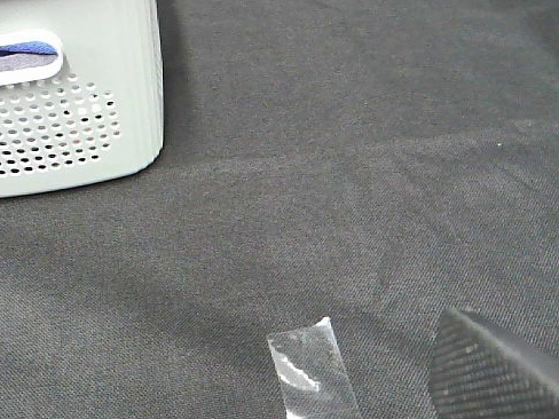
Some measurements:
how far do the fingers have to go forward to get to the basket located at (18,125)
Looks like 11.6in.

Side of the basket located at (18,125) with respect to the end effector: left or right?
For the basket located at (18,125), it's left.

